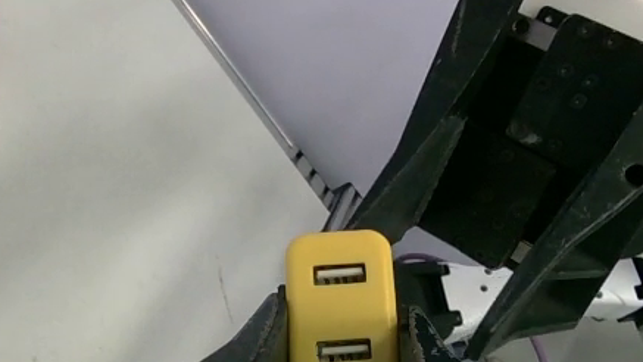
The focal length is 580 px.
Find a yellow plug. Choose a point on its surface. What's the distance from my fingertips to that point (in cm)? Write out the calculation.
Where the fingertips would meet: pixel (353, 313), depth ≈ 14.9 cm
Yellow plug: pixel (340, 271), depth ≈ 13.5 cm
Forward = object depth - fingertip depth = 13.5 - 14.9 = -1.4 cm
Right of the fingertips ≈ -0.2 cm
Down from the fingertips ≈ -1.2 cm
Straight-line distance = √(forward² + right² + down²) = √((-1.4)² + (-0.2)² + (-1.2)²) = 1.9 cm
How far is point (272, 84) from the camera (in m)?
0.73
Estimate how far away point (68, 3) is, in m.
0.48
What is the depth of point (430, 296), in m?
0.49
